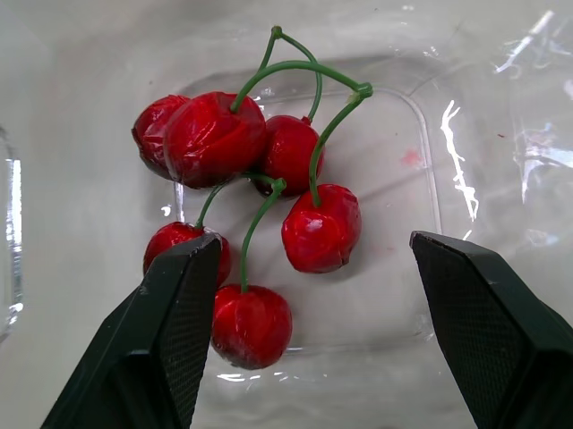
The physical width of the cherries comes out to 1.0 inches.
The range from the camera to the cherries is 4.2 inches.
